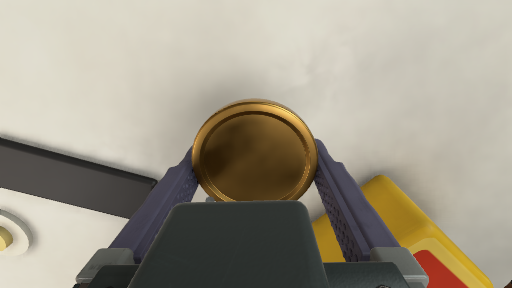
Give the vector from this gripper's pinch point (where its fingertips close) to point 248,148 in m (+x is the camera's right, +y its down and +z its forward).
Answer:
(-0.005, -0.002, -0.044)

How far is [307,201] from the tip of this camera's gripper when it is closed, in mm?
142

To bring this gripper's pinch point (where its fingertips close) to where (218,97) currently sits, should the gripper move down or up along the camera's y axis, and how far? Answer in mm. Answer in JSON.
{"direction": "up", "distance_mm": 53}

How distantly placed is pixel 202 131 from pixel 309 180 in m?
0.069

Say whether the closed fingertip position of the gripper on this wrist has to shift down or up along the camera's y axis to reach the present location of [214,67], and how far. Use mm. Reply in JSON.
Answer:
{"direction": "up", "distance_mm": 80}

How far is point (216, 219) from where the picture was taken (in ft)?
0.147

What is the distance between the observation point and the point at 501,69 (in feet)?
0.681

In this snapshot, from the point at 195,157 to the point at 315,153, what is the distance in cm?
6.9

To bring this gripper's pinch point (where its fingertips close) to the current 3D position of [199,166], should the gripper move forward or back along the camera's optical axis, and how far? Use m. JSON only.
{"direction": "back", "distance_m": 0.040}

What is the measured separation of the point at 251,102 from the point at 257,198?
62 millimetres

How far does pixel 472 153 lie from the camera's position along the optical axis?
243mm

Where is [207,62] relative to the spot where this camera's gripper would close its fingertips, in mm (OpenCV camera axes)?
(-48, -84, 44)

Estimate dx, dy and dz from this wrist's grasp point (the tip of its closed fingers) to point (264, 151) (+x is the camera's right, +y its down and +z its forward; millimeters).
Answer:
(4, -1, -43)

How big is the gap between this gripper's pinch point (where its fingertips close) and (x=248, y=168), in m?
0.040

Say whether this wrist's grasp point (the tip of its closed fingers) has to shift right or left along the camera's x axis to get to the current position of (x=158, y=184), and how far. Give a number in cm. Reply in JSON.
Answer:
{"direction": "left", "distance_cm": 5.2}

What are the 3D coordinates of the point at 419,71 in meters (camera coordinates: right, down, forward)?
(0.158, -0.070, 0.210)

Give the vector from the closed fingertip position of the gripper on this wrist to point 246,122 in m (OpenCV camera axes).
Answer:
(-0.006, -0.017, -0.050)

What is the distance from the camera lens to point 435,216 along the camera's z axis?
0.280 meters

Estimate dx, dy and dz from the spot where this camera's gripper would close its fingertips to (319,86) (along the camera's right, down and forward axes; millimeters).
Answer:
(63, -63, 50)

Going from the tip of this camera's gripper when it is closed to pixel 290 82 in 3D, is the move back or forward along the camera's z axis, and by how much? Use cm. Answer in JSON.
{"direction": "forward", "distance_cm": 4.9}
